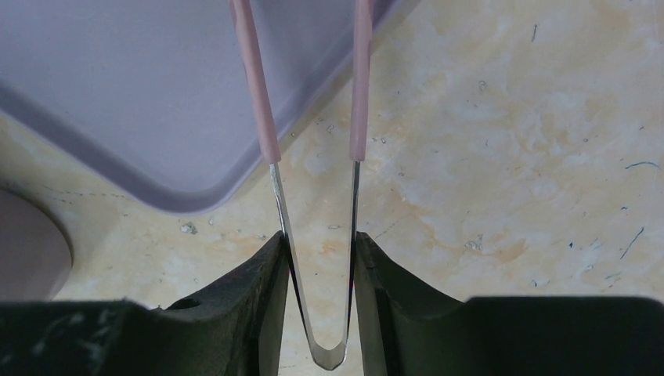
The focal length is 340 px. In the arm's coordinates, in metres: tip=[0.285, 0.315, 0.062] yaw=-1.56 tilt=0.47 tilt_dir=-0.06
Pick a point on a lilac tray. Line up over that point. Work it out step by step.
Lilac tray: at (123, 84)
Spot straight below the gripper: (321, 195)
Offset right in the image ~ -0.094 m
Offset up in the image ~ 0.061 m
Image right, in the arm's axes = (cos(yaw), sin(yaw)) = (cos(-1.56), sin(-1.56)) = (0.011, -1.000)
Image up, in the arm's axes = (-sin(yaw), cos(yaw)) = (1.000, 0.011)
Move = offset right * image right + offset up * image up = -0.094 * (0.011, -1.000) + 0.061 * (1.000, 0.011) = (0.060, 0.095) m
New position = tip + move = (0.285, 0.315) + (0.060, 0.095) = (0.345, 0.410) m
Distance to move = sqrt(0.060**2 + 0.095**2) = 0.112 m
Already lined up (within 0.02 m)? 0.112 >= 0.02, so no
